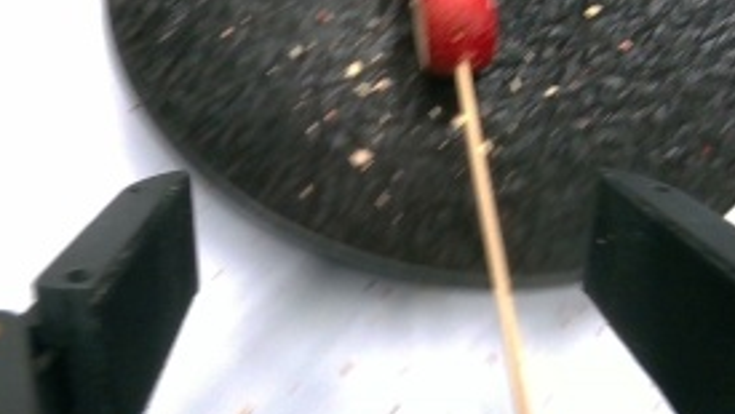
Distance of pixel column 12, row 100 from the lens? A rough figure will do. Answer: 0.16 meters
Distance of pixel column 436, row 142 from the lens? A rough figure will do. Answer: 0.16 meters
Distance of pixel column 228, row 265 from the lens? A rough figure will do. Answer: 0.15 meters
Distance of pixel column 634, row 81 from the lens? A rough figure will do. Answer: 0.18 meters
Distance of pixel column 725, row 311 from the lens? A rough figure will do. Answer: 0.07 meters
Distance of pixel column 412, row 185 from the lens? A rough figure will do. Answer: 0.15 meters
